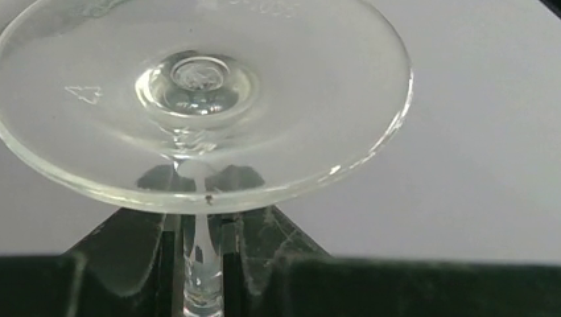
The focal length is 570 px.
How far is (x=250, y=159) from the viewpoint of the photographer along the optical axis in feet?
0.376

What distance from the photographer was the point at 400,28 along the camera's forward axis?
0.773m

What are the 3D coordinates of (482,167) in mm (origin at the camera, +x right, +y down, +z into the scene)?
(244, 8, 737)

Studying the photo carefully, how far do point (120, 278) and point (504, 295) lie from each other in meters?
0.052

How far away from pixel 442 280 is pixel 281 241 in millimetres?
59

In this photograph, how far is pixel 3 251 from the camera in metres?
0.768

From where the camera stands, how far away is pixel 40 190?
2.557 feet

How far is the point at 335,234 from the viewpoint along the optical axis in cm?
73.8

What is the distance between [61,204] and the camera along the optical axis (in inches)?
30.46

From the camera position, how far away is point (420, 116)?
0.752 metres

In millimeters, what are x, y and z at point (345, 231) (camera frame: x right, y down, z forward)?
(77, 89, 737)

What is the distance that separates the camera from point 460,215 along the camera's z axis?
73.0 centimetres

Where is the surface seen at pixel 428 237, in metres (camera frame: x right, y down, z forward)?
(0.176, 0.093, 0.729)

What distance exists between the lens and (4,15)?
30.66 inches

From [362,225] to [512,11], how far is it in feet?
1.117

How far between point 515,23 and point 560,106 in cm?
11.9
